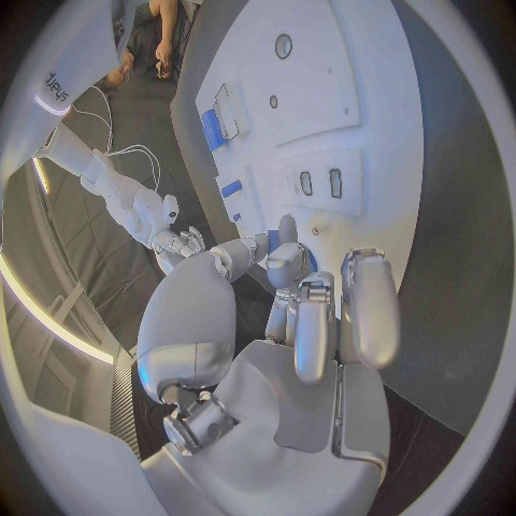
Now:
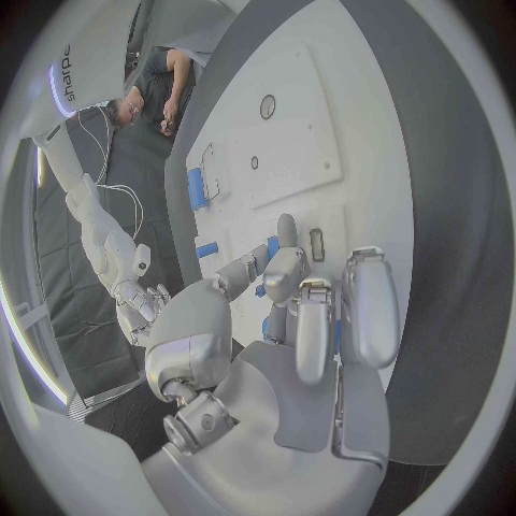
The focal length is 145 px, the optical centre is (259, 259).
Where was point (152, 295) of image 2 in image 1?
[186, 237]
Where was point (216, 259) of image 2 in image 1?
[241, 196]
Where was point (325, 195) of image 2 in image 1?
[344, 137]
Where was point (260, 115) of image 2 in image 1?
[276, 54]
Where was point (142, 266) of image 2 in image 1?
[172, 214]
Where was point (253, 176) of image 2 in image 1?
[272, 115]
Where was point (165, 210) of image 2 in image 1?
[177, 153]
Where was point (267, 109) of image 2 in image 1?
[282, 48]
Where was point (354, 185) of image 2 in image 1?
[372, 132]
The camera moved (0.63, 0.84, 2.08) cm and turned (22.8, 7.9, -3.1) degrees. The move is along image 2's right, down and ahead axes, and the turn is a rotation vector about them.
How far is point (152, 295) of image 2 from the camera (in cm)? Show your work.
In image 1: (186, 237)
Lens distortion: too large to triangulate
Depth: about 25.4 cm
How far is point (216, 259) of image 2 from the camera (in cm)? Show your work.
In image 1: (241, 196)
Lens distortion: too large to triangulate
Depth: about 26.4 cm
